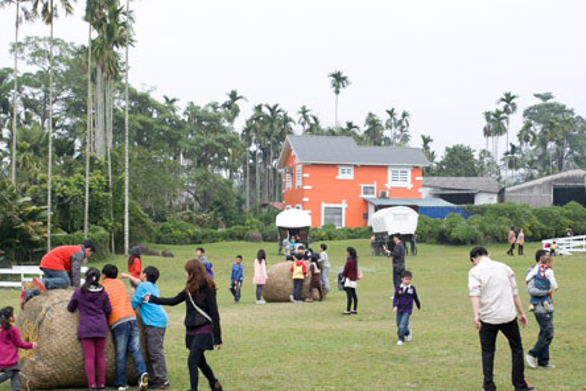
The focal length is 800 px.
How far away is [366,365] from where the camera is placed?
1217 cm

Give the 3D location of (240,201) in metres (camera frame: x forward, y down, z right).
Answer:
(79.38, 0.58, -5.16)

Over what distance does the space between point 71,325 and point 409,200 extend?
2203 inches

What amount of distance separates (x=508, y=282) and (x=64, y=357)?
5.71m

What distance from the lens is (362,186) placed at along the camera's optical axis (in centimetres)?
6541

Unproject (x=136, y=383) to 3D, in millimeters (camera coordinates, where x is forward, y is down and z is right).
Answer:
(10816, 2518, -2095)

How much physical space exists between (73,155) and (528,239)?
36142 mm

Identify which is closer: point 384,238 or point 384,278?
point 384,278

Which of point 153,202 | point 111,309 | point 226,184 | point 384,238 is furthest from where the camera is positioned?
point 226,184

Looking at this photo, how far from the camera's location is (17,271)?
2675cm

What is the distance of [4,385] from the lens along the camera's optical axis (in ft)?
35.9

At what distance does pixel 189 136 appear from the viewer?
78685 mm

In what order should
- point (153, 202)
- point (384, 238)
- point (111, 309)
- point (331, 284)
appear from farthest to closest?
point (153, 202) → point (384, 238) → point (331, 284) → point (111, 309)

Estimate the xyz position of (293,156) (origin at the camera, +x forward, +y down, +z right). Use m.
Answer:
(65.76, -3.20, 0.05)

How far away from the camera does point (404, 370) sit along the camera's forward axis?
11.7 meters

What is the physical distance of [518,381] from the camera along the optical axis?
399 inches

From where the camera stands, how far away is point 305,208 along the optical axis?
63944 millimetres

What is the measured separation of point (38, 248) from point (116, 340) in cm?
2793

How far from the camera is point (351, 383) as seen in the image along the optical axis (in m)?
10.8

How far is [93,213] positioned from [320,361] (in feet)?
105

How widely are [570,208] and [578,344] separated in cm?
4658

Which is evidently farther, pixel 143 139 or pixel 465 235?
pixel 143 139

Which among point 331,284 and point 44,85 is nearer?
point 331,284
